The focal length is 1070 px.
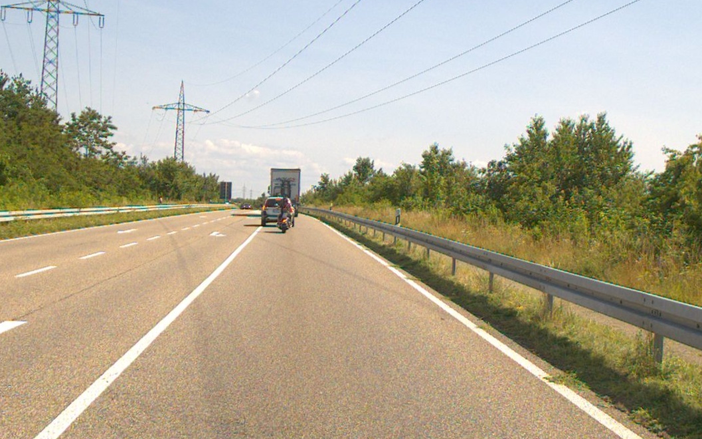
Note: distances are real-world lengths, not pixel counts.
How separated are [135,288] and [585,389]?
33.6 ft

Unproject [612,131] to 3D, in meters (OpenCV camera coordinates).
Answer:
(17.66, -5.66, 72.69)

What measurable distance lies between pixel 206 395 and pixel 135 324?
4475 mm

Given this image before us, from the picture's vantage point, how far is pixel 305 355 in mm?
10437

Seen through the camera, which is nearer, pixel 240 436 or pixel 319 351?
pixel 240 436

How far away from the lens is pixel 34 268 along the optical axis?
71.4ft

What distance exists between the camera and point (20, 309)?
13937 millimetres

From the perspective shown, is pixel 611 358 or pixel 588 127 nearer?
pixel 611 358

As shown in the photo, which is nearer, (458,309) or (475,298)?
(458,309)

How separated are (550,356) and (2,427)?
5.72 m

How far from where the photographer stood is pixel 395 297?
1690cm

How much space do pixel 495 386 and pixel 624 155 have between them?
206 ft

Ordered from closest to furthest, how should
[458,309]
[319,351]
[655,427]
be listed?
[655,427] → [319,351] → [458,309]

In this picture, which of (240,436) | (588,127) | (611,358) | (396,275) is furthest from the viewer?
(588,127)

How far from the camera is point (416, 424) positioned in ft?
24.3

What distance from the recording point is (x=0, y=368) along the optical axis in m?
9.35

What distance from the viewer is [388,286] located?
19.3m

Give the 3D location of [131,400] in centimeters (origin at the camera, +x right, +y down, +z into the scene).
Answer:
(-162, 127, 791)

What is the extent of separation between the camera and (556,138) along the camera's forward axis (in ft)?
229

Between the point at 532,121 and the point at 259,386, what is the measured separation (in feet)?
211

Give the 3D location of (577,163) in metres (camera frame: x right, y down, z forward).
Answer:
(14.64, -3.42, 69.55)

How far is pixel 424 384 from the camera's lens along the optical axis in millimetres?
8977

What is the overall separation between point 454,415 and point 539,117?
6475 cm
